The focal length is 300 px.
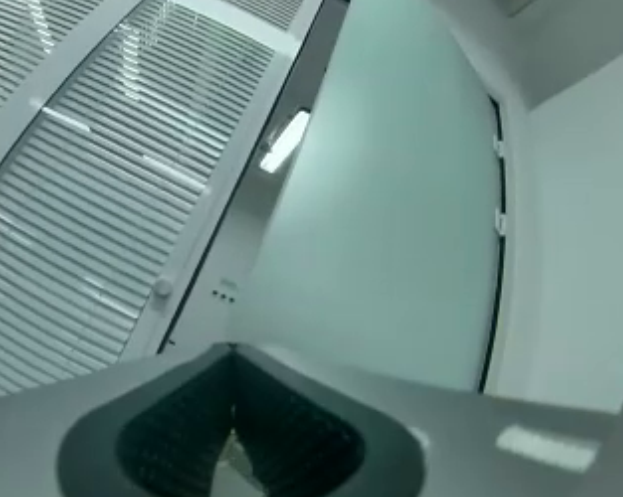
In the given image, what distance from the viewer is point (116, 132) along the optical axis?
47.1 cm

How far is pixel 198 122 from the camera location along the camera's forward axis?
552 mm

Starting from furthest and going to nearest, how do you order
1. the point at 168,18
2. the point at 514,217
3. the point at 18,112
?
the point at 514,217, the point at 168,18, the point at 18,112

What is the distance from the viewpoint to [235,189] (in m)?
0.573

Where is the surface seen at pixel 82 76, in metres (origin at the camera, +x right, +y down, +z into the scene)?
(-0.469, -0.357, 0.441)

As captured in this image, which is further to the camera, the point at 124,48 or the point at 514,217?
the point at 514,217

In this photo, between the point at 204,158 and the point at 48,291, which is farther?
the point at 204,158

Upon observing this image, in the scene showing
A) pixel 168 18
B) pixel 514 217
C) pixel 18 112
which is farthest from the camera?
pixel 514 217

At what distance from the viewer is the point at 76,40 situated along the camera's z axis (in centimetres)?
43.2

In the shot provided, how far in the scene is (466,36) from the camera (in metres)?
1.118

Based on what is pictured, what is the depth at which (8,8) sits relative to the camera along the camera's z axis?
1.131 ft

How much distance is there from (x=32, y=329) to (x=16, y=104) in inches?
17.76

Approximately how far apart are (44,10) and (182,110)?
478 millimetres

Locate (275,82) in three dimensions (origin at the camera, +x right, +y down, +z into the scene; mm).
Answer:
(-72, -394, 643)

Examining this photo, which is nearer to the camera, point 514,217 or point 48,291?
point 48,291

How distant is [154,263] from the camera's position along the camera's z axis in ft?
1.593

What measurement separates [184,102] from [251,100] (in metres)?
0.154

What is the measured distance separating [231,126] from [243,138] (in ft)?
0.123

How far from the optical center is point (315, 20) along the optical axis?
750 mm

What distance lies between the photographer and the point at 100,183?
1.481 ft

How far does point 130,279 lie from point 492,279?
3.076ft

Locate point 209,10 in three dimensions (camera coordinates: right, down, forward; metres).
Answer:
(-0.237, -0.618, 0.598)

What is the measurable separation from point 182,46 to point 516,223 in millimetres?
1135
